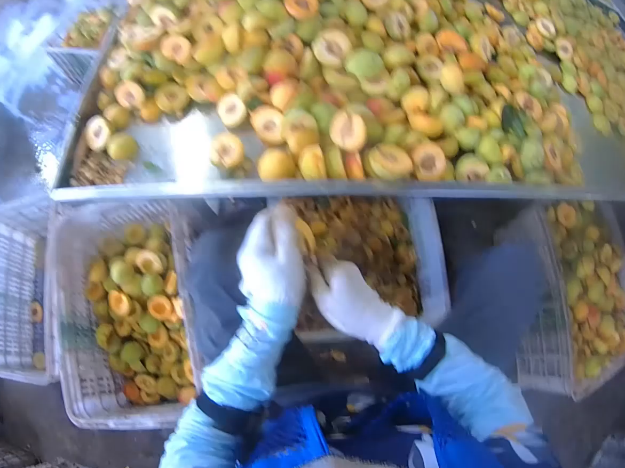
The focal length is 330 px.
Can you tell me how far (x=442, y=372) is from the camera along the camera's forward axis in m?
0.34

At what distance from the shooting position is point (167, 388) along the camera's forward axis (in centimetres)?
72.5

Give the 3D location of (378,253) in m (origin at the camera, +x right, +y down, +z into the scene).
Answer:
(0.147, 0.044, 0.720)

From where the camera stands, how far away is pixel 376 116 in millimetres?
524

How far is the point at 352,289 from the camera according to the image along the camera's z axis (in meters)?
0.36

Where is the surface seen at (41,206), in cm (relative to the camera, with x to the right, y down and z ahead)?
(-75.3, -7.2, 69.1)

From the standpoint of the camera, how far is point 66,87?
109.5cm

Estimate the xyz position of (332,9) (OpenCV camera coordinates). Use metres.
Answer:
(0.058, -0.415, 0.512)

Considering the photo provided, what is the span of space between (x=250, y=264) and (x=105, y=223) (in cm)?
58.9

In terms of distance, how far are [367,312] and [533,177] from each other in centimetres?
40.8

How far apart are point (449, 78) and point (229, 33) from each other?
0.40 meters

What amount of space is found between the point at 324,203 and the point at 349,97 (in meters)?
0.35

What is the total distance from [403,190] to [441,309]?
26.5 centimetres

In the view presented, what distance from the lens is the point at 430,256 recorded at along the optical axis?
0.65m

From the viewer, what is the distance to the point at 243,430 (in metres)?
0.33

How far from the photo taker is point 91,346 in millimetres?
663

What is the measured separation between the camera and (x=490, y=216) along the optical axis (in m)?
0.89
